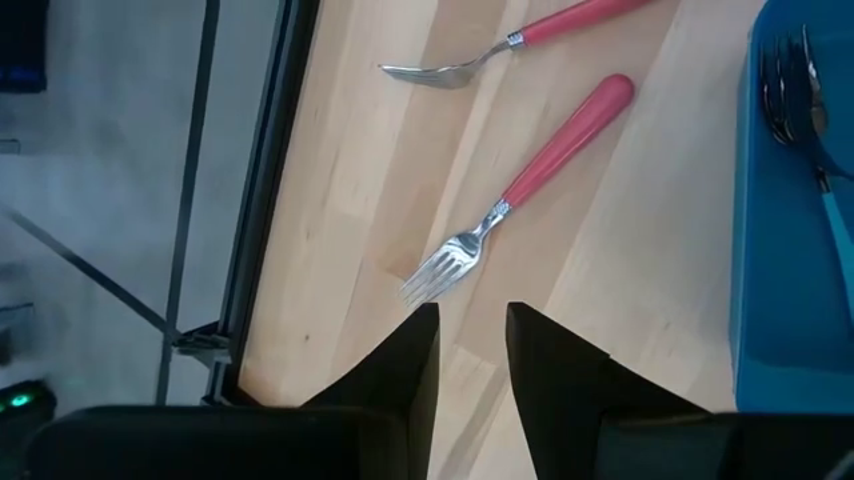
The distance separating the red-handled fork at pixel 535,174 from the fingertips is 18 cm.
